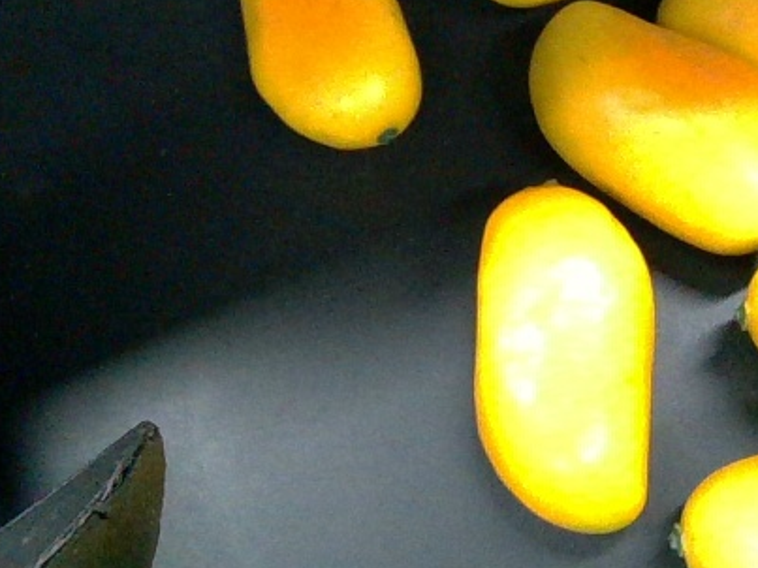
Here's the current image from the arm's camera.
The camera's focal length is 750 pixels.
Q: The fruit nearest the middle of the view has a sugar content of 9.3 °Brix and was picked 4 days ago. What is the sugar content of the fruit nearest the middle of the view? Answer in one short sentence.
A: Its sugar content is 9.3 °Brix.
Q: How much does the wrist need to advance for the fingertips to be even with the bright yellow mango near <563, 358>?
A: 118 millimeters.
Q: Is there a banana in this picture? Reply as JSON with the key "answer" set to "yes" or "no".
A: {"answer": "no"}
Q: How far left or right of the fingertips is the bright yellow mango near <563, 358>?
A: 41 millimeters right.
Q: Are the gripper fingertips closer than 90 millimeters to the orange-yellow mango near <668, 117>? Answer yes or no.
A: No.
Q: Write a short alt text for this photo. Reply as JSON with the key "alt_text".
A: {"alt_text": "Several yellow-orange mangoes scattered on a dark surface, with the tip of a dark gripper finger at the lower left"}
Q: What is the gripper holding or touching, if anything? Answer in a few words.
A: Nothing in view
